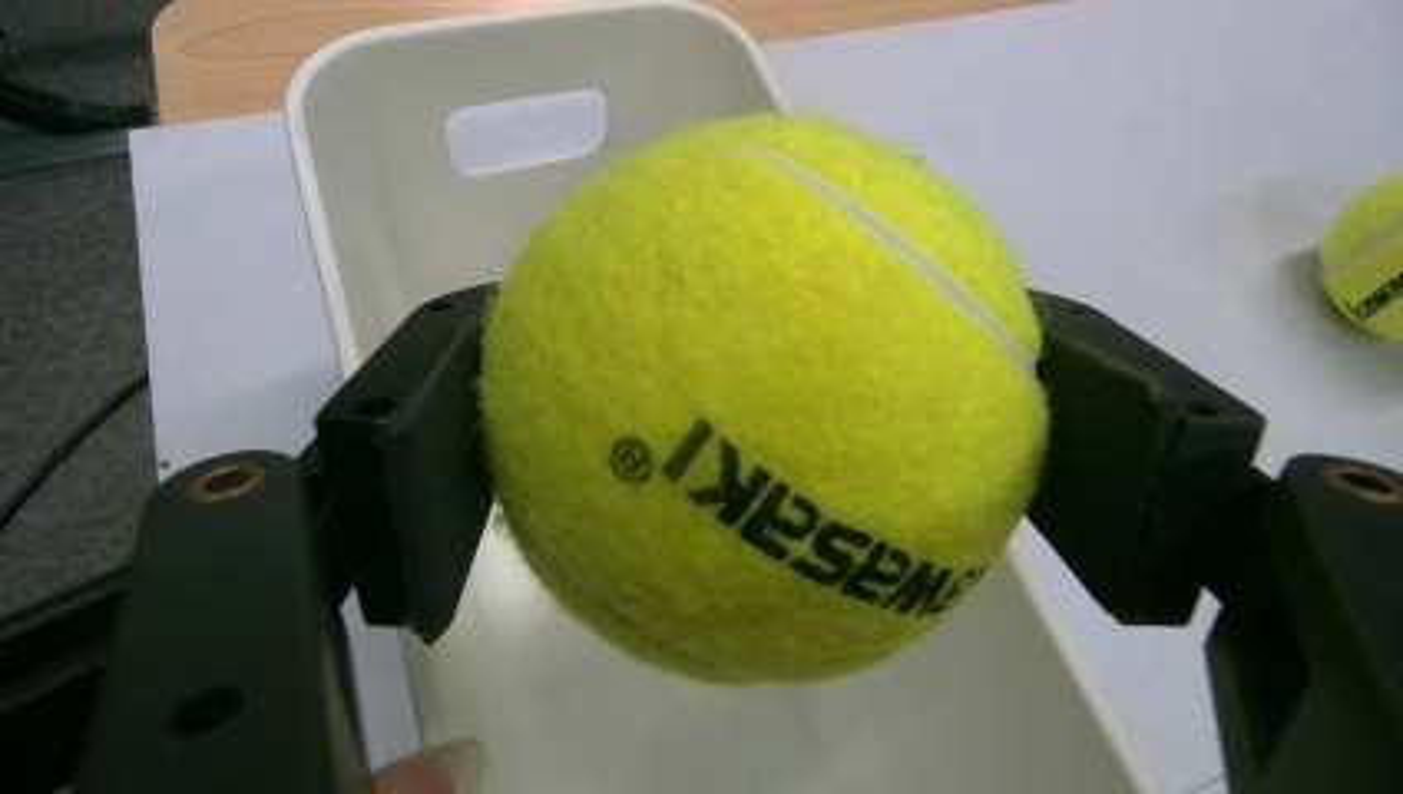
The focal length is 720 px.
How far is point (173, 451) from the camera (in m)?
0.202
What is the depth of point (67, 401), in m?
0.851
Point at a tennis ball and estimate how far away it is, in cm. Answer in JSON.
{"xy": [1361, 253], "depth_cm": 25.4}
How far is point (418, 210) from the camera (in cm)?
19.1
